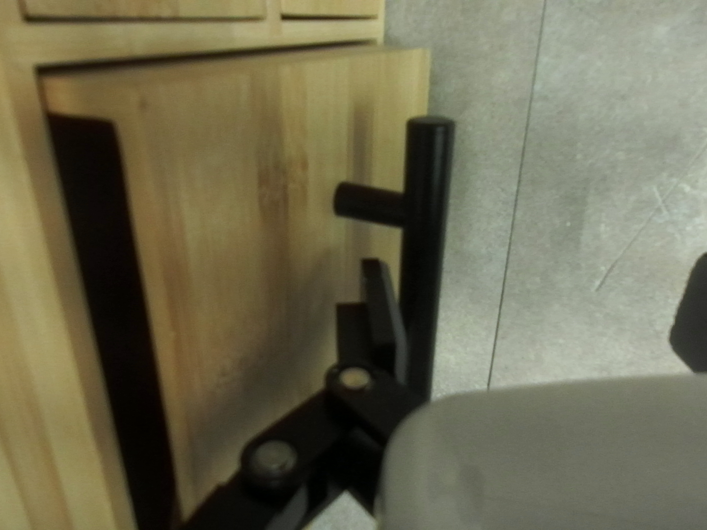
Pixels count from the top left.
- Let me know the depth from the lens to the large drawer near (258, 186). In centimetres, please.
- approximately 12.2 centimetres
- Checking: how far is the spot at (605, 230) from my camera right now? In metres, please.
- approximately 0.205 metres
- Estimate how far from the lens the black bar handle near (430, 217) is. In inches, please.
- approximately 5.5 inches
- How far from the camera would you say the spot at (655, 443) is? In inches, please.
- approximately 2.9 inches
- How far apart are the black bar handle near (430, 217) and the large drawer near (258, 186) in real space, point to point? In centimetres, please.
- approximately 4.6 centimetres
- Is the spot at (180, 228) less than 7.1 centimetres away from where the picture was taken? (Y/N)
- N
